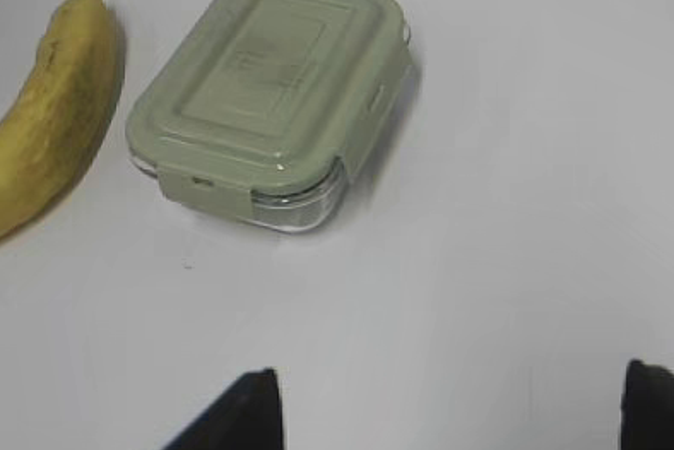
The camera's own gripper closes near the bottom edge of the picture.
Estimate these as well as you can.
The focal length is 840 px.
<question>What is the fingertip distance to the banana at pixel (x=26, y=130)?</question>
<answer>36.6 cm</answer>
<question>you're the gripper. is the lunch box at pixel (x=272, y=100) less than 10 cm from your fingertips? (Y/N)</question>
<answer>N</answer>
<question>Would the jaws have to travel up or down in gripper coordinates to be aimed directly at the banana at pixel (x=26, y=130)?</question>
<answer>down</answer>
